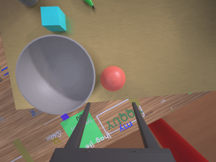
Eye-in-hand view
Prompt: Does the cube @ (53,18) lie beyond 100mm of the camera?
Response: Yes.

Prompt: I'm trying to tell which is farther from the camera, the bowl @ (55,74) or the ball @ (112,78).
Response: The bowl.

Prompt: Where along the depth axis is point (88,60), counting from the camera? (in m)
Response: 0.240m.

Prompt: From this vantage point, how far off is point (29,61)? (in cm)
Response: 23.4cm.

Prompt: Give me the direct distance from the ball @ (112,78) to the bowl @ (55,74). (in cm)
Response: 14.9cm.

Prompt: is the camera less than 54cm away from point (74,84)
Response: Yes.

